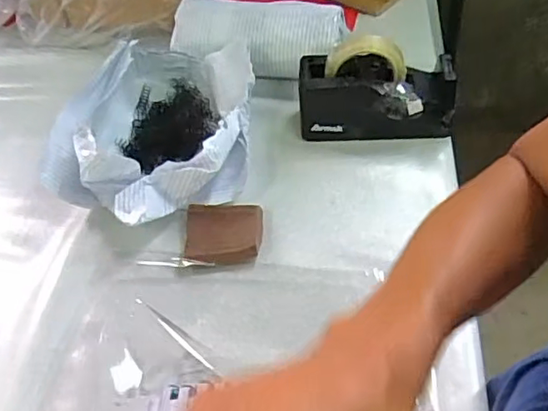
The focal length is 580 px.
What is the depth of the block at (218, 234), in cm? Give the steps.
Edge pixels: (185, 234), (263, 234)
True span ≈ 9.2 cm
Span in the image = 263 - 185 = 78 px
Distance from the camera = focal length * true span / span in the image = 580 * 9.2 / 78 = 68.4 cm
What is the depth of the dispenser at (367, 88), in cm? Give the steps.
Edge pixels: (298, 90), (456, 85)
True span ≈ 20.6 cm
Span in the image = sqrt((456 - 298)^2 + (90 - 85)^2) = 158 px
Distance from the camera = focal length * true span / span in the image = 580 * 20.6 / 158 = 75.6 cm
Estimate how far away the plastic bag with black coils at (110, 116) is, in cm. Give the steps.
Edge pixels: (47, 141), (249, 140)
True span ≈ 26.6 cm
Span in the image = sqrt((249 - 47)^2 + (141 - 140)^2) = 202 px
Distance from the camera = focal length * true span / span in the image = 580 * 26.6 / 202 = 76.4 cm
